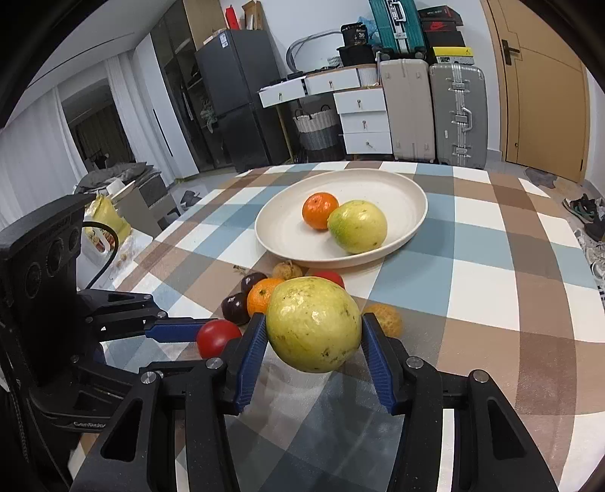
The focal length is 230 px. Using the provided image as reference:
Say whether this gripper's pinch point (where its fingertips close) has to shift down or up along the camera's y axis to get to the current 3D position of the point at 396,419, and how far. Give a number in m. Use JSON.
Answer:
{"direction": "down", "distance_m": 0.066}

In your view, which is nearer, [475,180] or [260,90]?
[475,180]

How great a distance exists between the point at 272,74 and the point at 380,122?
59.24 inches

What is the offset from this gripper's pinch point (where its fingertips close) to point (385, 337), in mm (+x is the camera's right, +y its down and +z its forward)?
(31, -4, -34)

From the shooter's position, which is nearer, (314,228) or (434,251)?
(434,251)

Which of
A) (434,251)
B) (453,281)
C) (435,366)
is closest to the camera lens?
(435,366)

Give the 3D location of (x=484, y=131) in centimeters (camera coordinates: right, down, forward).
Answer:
(125.5, -96.4, 115.5)

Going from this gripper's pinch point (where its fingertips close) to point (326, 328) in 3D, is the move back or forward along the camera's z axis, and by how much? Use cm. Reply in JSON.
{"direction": "back", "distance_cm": 2.5}

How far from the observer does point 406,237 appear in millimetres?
204

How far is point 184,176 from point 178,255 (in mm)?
3948

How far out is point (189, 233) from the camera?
1.313 feet

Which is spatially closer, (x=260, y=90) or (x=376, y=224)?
(x=376, y=224)

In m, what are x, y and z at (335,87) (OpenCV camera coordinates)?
(0.173, -1.358, 1.424)

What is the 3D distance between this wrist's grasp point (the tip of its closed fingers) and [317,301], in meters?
0.026

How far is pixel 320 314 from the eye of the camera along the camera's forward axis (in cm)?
10.6

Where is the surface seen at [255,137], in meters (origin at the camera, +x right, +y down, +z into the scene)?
(-0.635, -1.355, 2.202)

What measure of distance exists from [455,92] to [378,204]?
162.5 centimetres

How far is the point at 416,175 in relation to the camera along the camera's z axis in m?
0.361

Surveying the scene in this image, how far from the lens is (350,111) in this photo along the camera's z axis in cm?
153.3

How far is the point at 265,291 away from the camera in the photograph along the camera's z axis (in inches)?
7.25

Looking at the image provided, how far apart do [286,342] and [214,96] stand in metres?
2.961

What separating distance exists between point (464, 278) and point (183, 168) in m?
4.220

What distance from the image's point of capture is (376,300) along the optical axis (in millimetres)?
197

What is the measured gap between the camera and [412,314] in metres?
0.177

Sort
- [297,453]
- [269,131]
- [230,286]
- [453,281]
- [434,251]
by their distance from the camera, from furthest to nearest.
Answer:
[269,131] > [230,286] > [434,251] > [453,281] > [297,453]

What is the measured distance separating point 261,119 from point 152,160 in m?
2.391

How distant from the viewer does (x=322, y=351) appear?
103 mm
